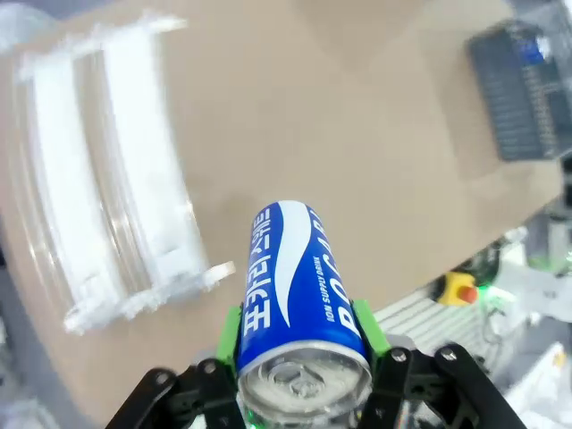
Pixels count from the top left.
As for the spot at (366, 344) and the dispenser at (117, 206), the farther away is the dispenser at (117, 206).
The 3D distance between the dispenser at (117, 206) and the spot at (14, 187) comes to 7 inches.
The actual distance between the spot at (152, 331) and the spot at (359, 383) is close to 15 inches.
Compared with the spot at (359, 383), the spot at (45, 288) is farther from the lens by 9 inches.
The spot at (14, 187) lies at roughly 13 inches from the camera.
The spot at (208, 58) has a depth from the camera of 16 inches.
The spot at (152, 331) is at a depth of 16 inches.
